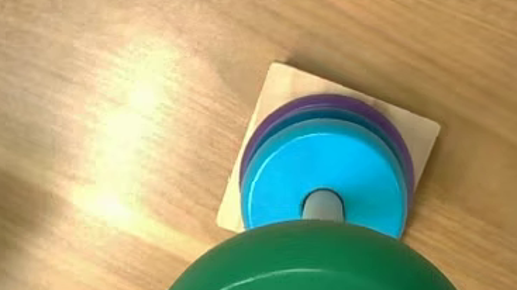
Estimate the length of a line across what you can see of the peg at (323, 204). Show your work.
Real size ≈ 1.4 cm
Edge pixels: (304, 203), (343, 206)
Size in the image = √((343 - 304)² + (206 - 203)²) = 39 px
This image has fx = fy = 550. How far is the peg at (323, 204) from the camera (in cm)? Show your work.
Depth = focal length × real size / size in the image = 550 × 1.4 / 39 = 19.7 cm
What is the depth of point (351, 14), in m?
0.265
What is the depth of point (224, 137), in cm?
28.0
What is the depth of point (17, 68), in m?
0.280
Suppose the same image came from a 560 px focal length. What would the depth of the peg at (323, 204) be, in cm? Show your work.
Depth = focal length × real size / size in the image = 560 × 1.4 / 39 = 20.1 cm
